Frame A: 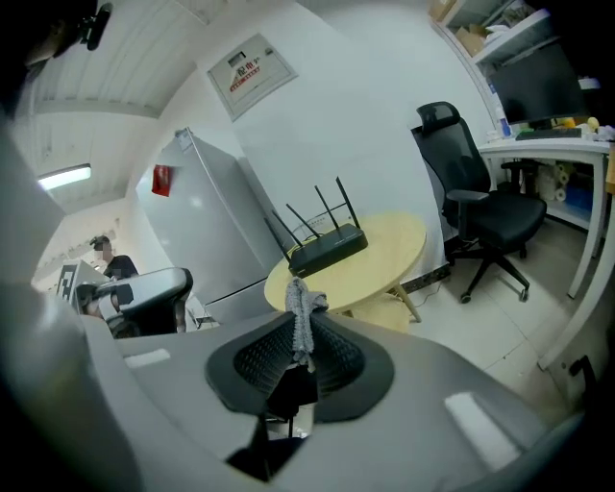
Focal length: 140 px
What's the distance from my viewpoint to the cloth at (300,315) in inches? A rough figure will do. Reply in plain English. From the lens, the cloth at (300,315) is about 4 inches away.
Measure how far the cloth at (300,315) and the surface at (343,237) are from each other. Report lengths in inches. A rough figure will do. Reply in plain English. The distance separating the cloth at (300,315) and the surface at (343,237) is roughly 13 inches.
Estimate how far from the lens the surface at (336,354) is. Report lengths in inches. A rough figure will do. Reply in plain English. From the look of it, the surface at (336,354) is 3 inches from the camera.
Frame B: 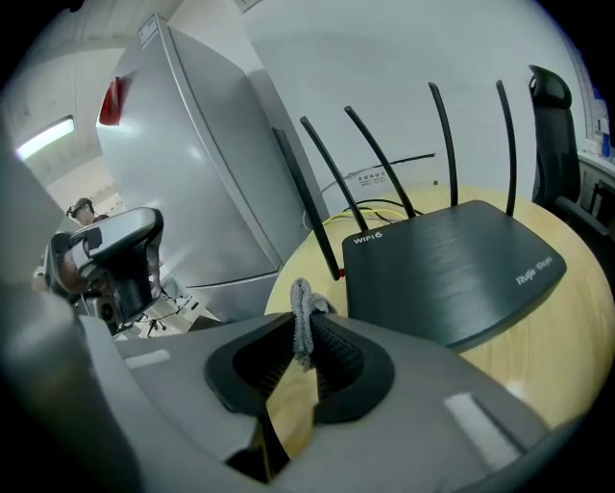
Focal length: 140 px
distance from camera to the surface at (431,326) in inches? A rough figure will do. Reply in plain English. In camera coordinates, the surface at (431,326) has a depth of 3 inches.
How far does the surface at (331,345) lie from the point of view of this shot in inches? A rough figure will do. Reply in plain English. The camera is separated from the surface at (331,345) by 3 inches.
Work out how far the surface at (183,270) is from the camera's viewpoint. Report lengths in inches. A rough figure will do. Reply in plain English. Looking through the camera, the surface at (183,270) is about 15 inches away.
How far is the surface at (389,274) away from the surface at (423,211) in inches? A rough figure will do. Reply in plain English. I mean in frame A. The distance from the surface at (389,274) to the surface at (423,211) is 27 inches.
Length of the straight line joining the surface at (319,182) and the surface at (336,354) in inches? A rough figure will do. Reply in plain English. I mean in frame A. The estimated distance from the surface at (336,354) to the surface at (319,182) is 29 inches.
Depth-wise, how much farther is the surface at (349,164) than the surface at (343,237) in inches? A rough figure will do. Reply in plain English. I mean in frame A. Seen from the camera, the surface at (349,164) lies further off than the surface at (343,237) by about 9 inches.
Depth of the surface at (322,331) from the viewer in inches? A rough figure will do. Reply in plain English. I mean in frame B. The range from the camera to the surface at (322,331) is 3 inches.
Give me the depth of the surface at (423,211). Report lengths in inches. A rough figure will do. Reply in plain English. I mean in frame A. The depth of the surface at (423,211) is 26 inches.
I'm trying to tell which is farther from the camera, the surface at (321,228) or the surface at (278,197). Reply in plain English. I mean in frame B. Comparing the surface at (278,197) and the surface at (321,228), the more distant object is the surface at (278,197).
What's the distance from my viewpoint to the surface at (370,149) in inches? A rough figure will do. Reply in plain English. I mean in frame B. The depth at the surface at (370,149) is 14 inches.
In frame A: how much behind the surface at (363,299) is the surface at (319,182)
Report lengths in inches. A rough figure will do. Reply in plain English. Measured from the camera, the surface at (319,182) sits behind the surface at (363,299) by 19 inches.
